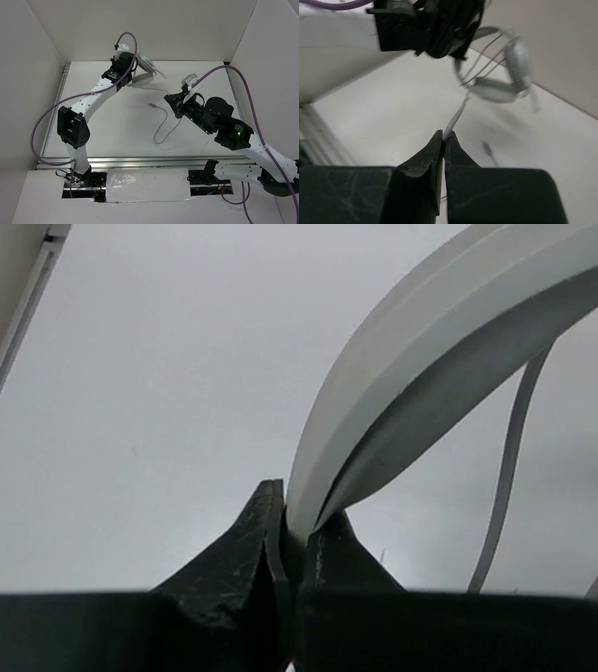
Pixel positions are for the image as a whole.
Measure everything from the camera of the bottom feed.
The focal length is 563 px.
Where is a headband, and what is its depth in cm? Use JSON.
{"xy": [511, 262], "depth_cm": 9.0}
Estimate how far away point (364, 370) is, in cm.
10.4
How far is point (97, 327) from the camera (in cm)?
49.6
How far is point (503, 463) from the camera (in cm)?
38.0
